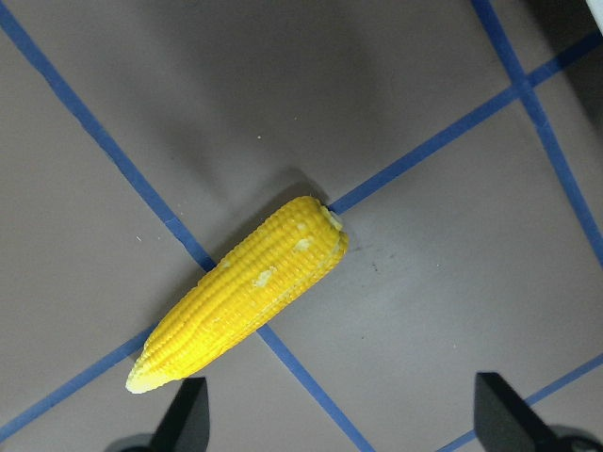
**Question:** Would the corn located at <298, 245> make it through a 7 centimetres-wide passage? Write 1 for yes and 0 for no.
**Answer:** 1

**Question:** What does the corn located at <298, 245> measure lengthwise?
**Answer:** Somewhere around 18.0 centimetres.

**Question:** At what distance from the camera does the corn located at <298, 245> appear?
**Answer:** Roughly 25.6 centimetres from the viewpoint.

